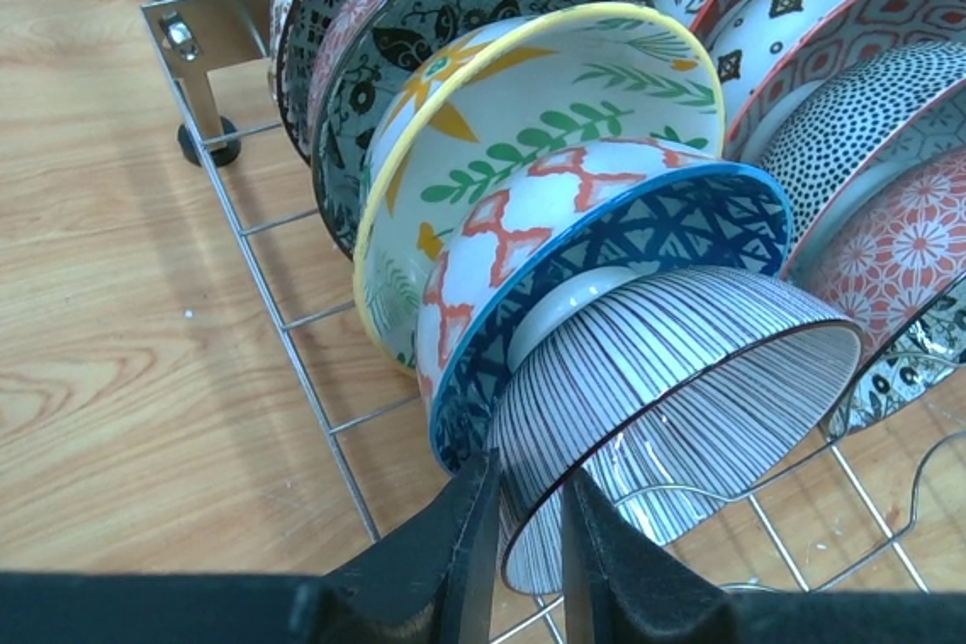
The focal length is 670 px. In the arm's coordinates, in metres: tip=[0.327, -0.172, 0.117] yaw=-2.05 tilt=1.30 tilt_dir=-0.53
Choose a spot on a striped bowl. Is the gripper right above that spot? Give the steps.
Striped bowl: at (690, 376)
Where the gripper would land: (529, 474)
Gap right in the picture: about 0.024 m
Gap up in the picture: about 0.012 m
Picture right, in the arm's axes = (cos(yaw), sin(yaw)) = (cos(-2.05), sin(-2.05)) = (-0.461, -0.887)
Picture up, in the arm's axes = (-sin(yaw), cos(yaw)) = (0.887, -0.461)
Move = gap right * picture right + gap up * picture up = 0.024 * (-0.461, -0.887) + 0.012 * (0.887, -0.461) = (0.000, -0.027) m
Target = tip + move = (0.327, -0.172) + (0.000, -0.027) = (0.327, -0.199) m
Length of the move = sqrt(0.000^2 + (-0.027)^2) = 0.027 m
Lined up (within 0.02 m)? 0.027 >= 0.02, so no
